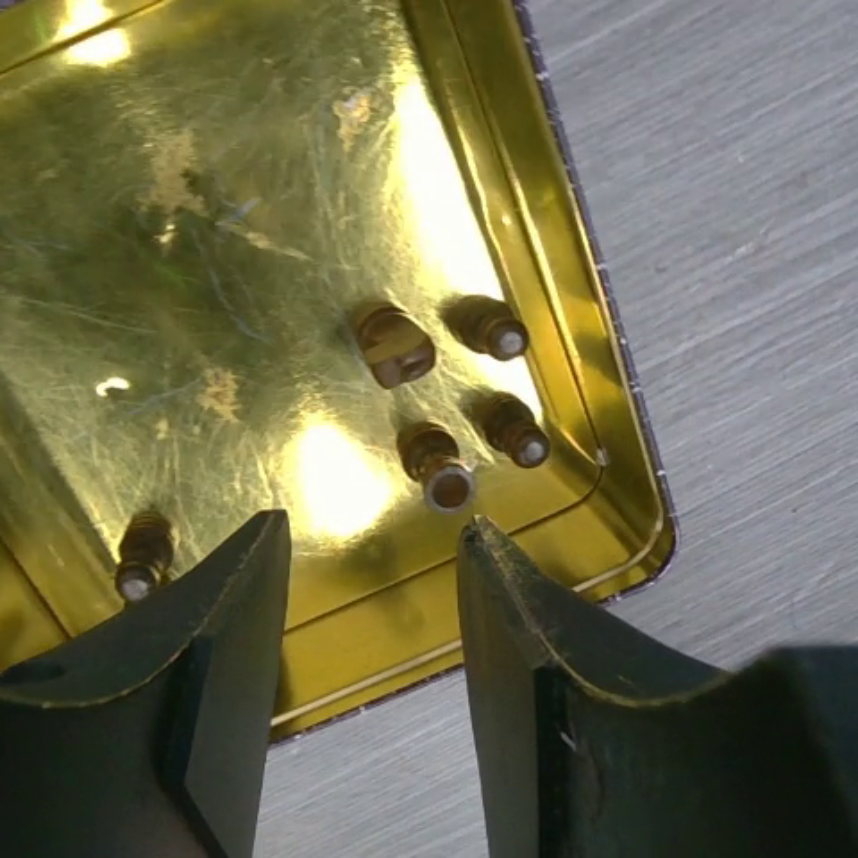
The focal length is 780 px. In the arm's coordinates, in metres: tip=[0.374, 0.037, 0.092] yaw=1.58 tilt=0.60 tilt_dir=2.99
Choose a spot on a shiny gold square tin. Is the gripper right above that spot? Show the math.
Shiny gold square tin: pixel (22, 260)
Spot straight below the gripper: (343, 427)
Offset right in the image ≈ -0.083 m
Offset up in the image ≈ 0.048 m
Image right, in the arm's axes = (cos(yaw), sin(yaw)) = (cos(1.58), sin(1.58)) = (-0.009, 1.000)
Image up, in the arm's axes = (-sin(yaw), cos(yaw)) = (-1.000, -0.009)
Move = offset right * image right + offset up * image up = -0.083 * (-0.009, 1.000) + 0.048 * (-1.000, -0.009) = (-0.047, -0.083) m
New position = tip + move = (0.374, 0.037) + (-0.047, -0.083) = (0.327, -0.046) m
Length of the move = sqrt((-0.047)^2 + (-0.083)^2) = 0.095 m
Lined up (within 0.02 m)? 0.095 >= 0.02, so no
